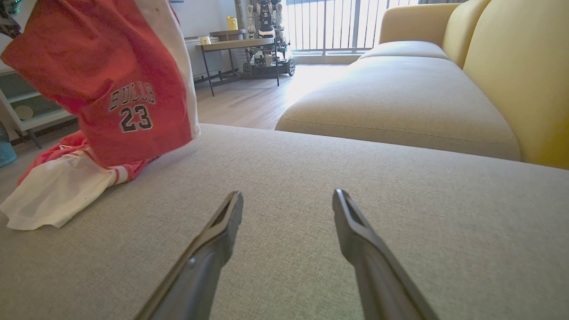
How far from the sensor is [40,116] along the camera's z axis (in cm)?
158.7

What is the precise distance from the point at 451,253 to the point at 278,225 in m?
0.140

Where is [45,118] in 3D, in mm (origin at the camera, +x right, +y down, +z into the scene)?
(-1750, -309, 1578)

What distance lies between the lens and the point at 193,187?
0.269 m

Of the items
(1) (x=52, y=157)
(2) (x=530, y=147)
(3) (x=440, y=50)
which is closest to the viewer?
(1) (x=52, y=157)

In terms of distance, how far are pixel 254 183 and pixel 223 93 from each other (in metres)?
2.397

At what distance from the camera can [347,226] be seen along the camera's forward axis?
0.273ft

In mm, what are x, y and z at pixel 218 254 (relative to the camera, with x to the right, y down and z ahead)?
(-24, 33, 76)

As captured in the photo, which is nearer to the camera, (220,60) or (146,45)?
(146,45)

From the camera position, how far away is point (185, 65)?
0.304 meters

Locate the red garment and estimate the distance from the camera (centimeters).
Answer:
[107, 87], 24.5 centimeters

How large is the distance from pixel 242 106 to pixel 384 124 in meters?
1.622

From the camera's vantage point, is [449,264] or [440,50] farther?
[440,50]

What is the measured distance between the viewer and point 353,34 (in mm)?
3616

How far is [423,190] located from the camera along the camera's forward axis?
0.229 metres

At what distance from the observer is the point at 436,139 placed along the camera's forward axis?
0.475 m

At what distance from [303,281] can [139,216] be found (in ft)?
0.618

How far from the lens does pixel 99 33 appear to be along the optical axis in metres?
0.236
